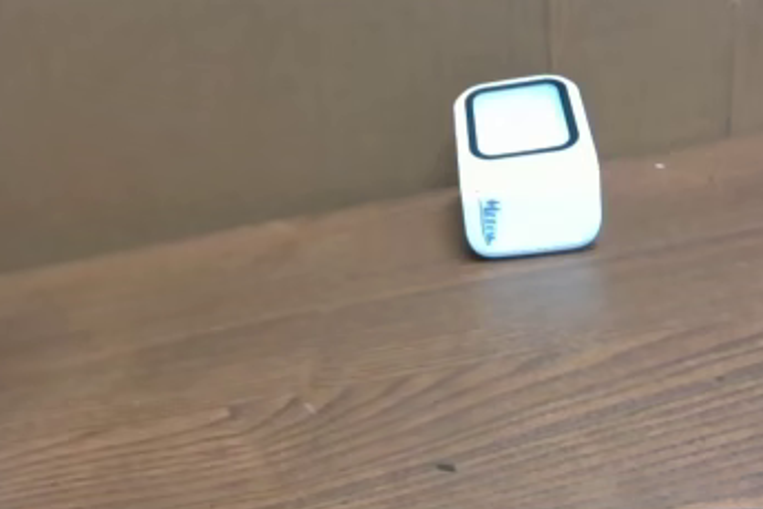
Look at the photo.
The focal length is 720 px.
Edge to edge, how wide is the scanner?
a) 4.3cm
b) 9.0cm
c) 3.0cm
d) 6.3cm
b)
